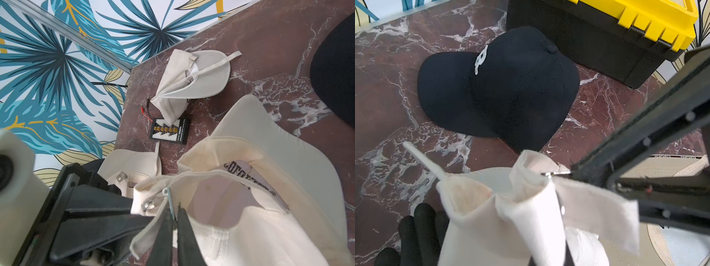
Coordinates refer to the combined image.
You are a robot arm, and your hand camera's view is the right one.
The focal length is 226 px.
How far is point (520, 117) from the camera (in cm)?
31.1
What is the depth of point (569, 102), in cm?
33.5
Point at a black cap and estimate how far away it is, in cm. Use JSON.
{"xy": [501, 92], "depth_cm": 30.9}
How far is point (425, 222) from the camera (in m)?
0.25
